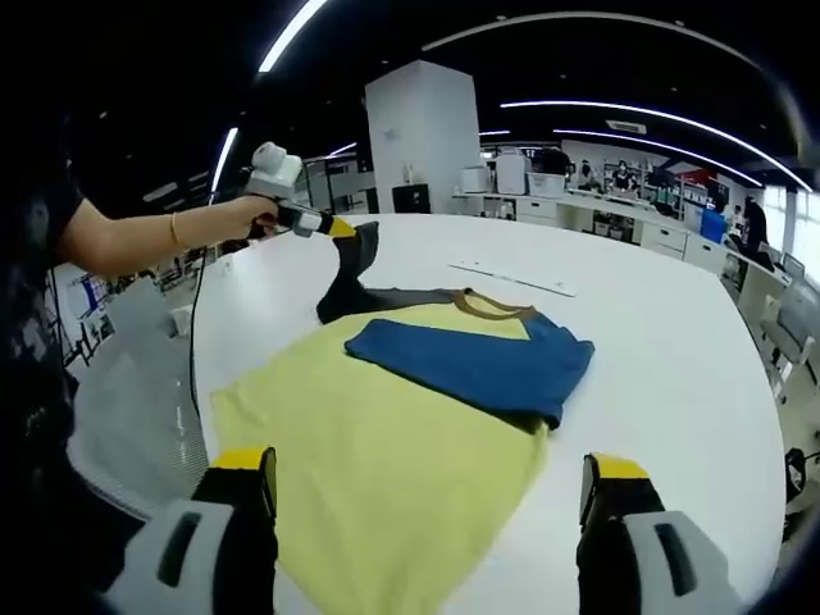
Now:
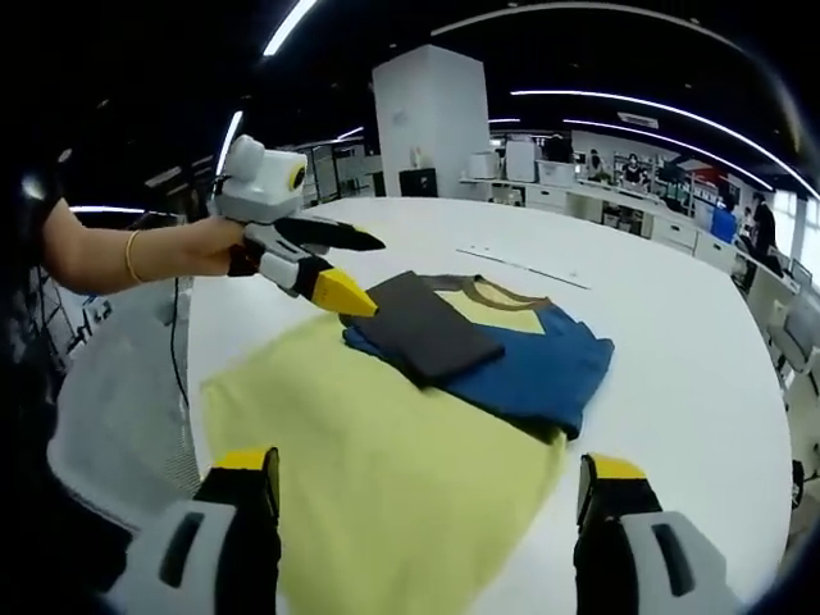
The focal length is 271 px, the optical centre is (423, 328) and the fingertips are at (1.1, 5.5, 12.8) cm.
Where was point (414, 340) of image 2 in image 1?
[410, 349]
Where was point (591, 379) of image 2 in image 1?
[571, 377]
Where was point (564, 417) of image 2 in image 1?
[546, 410]
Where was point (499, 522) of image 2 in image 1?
[488, 506]
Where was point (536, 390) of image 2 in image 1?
[520, 388]
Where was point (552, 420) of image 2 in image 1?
[535, 414]
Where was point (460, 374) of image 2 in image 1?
[452, 377]
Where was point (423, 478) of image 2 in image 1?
[419, 468]
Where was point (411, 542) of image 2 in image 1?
[409, 526]
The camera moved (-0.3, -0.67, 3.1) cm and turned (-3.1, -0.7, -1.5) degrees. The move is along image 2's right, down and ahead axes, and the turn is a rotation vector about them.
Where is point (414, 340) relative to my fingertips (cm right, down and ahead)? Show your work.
Same point in image 1: (410, 349)
Lens distortion: small
Corrected for the turn = (410, 349) rotated by (3.1, 0.7, 1.5) degrees = (413, 334)
Disparity in y = 334 - 340 = -6 px, too small to triangulate
Depth by eye ≈ 31.0 cm
Right of the camera = (x - centre x) · depth / focal length = (414 - 423) · 31.0 / 271 = -1.0 cm
Down from the camera = (y - centre y) · depth / focal length = (340 - 328) · 31.0 / 271 = 1.4 cm
Offset = (right, down, depth) - fingertips = (-1.0, 1.4, 31.0) - (1.1, 5.5, 12.8) = (-2.1, -4.1, 18.2) cm
If I closed now, would that point be between the fingertips? no
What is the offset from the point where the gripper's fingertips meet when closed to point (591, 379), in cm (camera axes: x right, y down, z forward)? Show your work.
Same point in image 1: (571, 377)
Lens distortion: too large to triangulate
Depth by eye ≈ 22.3 cm
Right of the camera ≈ 16.2 cm
Down from the camera ≈ 5.0 cm
Offset = (right, down, depth) - fingertips = (16.2, 5.0, 22.3) - (1.1, 5.5, 12.8) = (15.1, -0.5, 9.5) cm
If I closed now, would that point be between the fingertips? no
